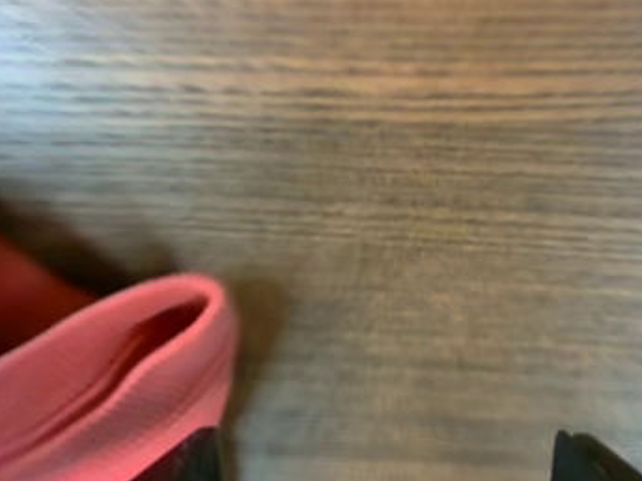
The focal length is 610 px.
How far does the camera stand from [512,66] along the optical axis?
0.431 ft

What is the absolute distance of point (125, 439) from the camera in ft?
0.485

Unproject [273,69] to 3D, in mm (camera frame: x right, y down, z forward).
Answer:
(-10, -39, 139)

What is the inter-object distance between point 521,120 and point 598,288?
0.142ft

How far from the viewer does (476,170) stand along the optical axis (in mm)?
136

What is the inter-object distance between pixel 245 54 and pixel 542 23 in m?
0.067

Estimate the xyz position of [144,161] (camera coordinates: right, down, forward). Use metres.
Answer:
(-0.040, -0.018, 0.147)

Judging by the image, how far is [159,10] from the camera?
0.464 feet

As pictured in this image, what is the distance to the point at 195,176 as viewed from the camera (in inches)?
5.74

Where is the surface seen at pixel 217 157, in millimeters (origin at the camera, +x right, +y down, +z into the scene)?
(-23, -19, 144)

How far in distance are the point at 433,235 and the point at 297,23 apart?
57 mm

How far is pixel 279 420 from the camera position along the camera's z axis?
15.1 cm

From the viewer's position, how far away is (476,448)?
14.5 cm

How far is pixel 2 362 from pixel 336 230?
78 millimetres

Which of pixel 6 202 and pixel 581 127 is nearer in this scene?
pixel 581 127

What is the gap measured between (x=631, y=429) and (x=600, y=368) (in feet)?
0.059

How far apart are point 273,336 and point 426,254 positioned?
0.042 meters

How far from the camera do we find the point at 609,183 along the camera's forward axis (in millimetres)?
132

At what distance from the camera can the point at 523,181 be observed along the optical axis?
0.441 feet

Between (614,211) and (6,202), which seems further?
(6,202)
